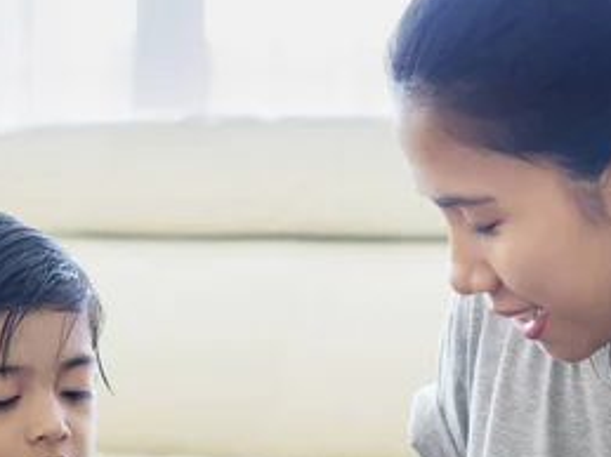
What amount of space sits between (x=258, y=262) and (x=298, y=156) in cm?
20

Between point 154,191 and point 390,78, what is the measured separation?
1665mm

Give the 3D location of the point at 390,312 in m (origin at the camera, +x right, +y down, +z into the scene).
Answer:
(0.13, 0.13, 2.58)

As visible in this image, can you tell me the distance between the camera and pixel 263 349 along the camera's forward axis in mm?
2599

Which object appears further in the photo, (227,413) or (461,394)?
(227,413)

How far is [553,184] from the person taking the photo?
42.9 inches

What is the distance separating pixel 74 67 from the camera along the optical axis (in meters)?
3.37

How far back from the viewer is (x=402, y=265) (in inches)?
105

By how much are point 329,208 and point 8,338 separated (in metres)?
1.51

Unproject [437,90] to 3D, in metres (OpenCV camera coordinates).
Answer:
(0.09, -0.09, 1.09)

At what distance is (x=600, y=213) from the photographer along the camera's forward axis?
111cm

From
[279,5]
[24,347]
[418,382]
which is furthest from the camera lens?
[279,5]

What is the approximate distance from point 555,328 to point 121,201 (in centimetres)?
171

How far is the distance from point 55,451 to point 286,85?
7.02ft

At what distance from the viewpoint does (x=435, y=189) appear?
110cm

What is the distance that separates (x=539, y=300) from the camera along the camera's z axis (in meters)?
1.11

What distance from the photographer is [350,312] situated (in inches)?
102

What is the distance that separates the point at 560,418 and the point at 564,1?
1.19 ft

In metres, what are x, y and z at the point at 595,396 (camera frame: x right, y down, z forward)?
(0.22, 0.13, 1.25)

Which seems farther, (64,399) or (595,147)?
(64,399)

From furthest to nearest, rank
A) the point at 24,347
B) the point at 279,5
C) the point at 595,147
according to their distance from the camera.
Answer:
the point at 279,5 > the point at 24,347 > the point at 595,147

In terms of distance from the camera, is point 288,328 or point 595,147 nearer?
point 595,147

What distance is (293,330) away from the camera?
260cm
